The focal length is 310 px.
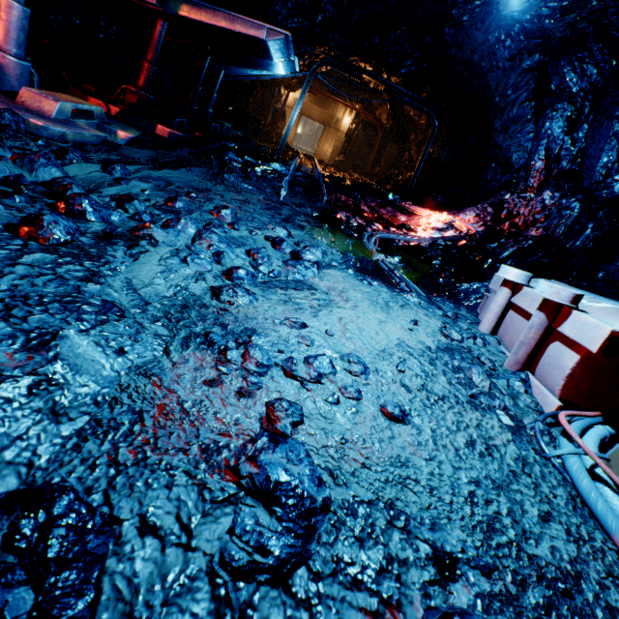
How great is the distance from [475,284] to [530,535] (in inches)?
140

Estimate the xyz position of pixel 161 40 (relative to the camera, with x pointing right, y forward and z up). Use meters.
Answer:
(-2.58, 5.39, 4.69)

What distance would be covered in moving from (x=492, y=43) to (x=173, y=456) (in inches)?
382

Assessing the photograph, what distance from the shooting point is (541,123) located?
269 inches

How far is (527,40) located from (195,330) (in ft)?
30.3

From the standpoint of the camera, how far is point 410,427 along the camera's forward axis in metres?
1.35

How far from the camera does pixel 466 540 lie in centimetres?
99

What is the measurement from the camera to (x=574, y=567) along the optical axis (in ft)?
3.42

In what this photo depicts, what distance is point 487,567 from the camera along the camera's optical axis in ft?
3.02

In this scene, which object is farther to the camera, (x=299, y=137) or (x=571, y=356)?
(x=299, y=137)

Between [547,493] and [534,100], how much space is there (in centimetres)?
880

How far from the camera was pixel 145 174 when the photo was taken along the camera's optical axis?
3148mm

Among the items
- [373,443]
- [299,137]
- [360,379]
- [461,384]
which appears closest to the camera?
[373,443]

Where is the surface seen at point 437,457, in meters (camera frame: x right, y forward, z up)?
(0.52, 1.24, -0.60)

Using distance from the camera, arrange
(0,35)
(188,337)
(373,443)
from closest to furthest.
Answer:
(373,443)
(188,337)
(0,35)

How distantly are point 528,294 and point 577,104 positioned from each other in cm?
619

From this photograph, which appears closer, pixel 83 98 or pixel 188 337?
pixel 188 337

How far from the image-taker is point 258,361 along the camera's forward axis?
4.19 feet

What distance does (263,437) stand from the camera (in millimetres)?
1013

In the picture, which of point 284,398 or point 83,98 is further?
point 83,98

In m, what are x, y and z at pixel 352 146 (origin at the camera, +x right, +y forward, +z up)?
(3.08, 22.12, 11.65)

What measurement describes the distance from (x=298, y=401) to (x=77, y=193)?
1.83m

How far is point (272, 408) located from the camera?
1088mm
